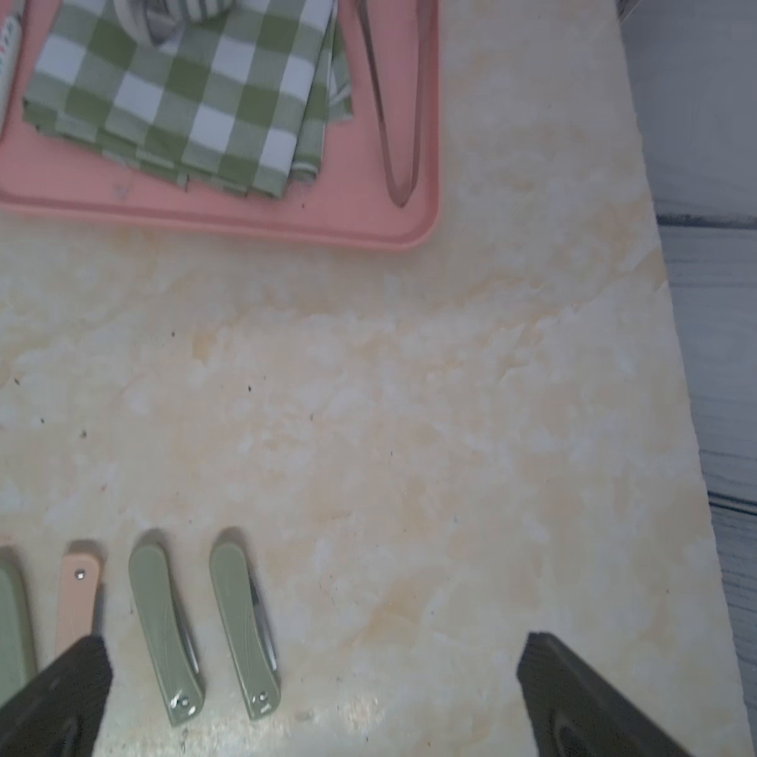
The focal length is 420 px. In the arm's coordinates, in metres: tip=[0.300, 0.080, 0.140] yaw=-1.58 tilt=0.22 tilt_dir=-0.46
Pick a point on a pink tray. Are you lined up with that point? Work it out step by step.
Pink tray: pixel (194, 210)
Going straight down, the gripper lands at: (297, 424)
Gap right in the image ≈ -0.051 m
Gap up in the image ≈ 0.103 m
Image right, in the arm's axes = (cos(yaw), sin(yaw)) = (cos(-1.58), sin(-1.58)) = (-0.009, -1.000)
Image up, in the arm's axes = (-sin(yaw), cos(yaw)) = (1.000, -0.009)
Move = gap right × image right + gap up × image up = -0.051 × (-0.009, -1.000) + 0.103 × (1.000, -0.009) = (0.103, 0.050) m
Goal = tip + move = (0.300, 0.080) + (0.103, 0.050) = (0.403, 0.130) m
Length of the move = √(0.103² + 0.050²) = 0.114 m
Lined up (within 0.02 m)? 0.114 ≥ 0.02, so no
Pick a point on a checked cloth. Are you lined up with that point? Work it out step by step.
Checked cloth: pixel (194, 98)
Going straight down, the gripper lands at: (297, 424)
Gap right in the image ≈ -0.047 m
Gap up in the image ≈ 0.149 m
Image right, in the arm's axes = (cos(yaw), sin(yaw)) = (cos(-1.58), sin(-1.58)) = (-0.009, -1.000)
Image up, in the arm's axes = (-sin(yaw), cos(yaw)) = (1.000, -0.009)
Move = gap right × image right + gap up × image up = -0.047 × (-0.009, -1.000) + 0.149 × (1.000, -0.009) = (0.149, 0.046) m
Goal = tip + move = (0.300, 0.080) + (0.149, 0.046) = (0.449, 0.126) m
Length of the move = √(0.149² + 0.046²) = 0.156 m
Lined up (within 0.02 m)? 0.156 ≥ 0.02, so no
